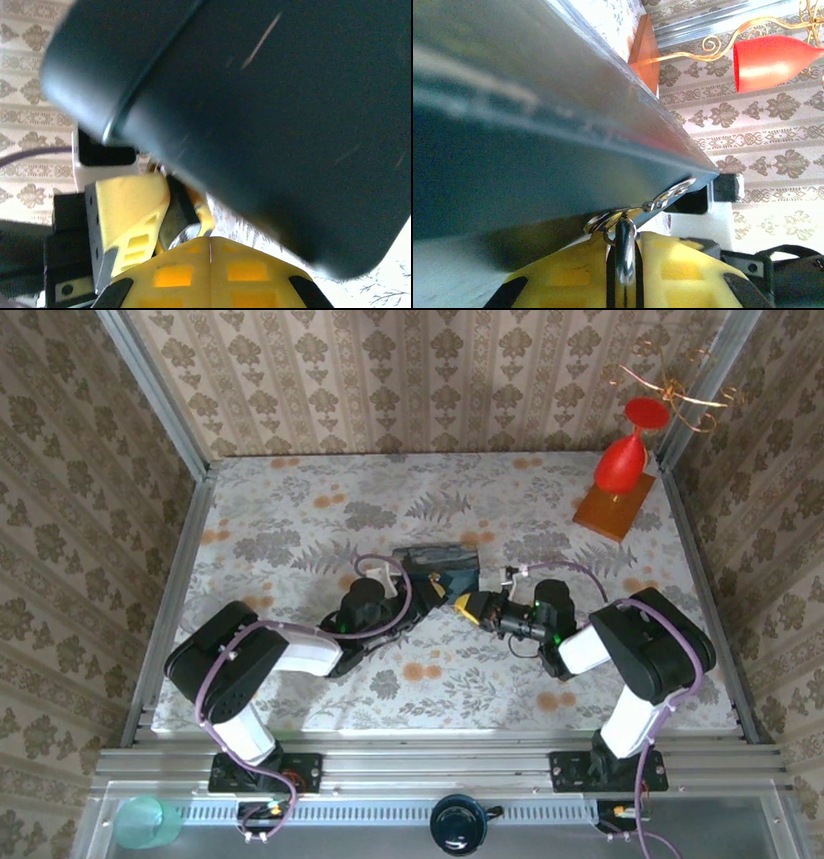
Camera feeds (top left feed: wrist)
The point at <49, 204> and the tin at <270, 109> sit about seven hundred ninety-four millimetres from each other.
From the viewpoint of this photo, the tin at <270, 109> is fifty-one millimetres away.
The image puts the point at <142, 249> at a depth of one hundred twenty-two millimetres.
From the lens, the point at <49, 204> is about six hundred eighty-seven millimetres away.
The distance between the lens and the point at <332, 79> is fifty millimetres.
The point at <292, 121> has a depth from the camera of fifty-one millimetres.
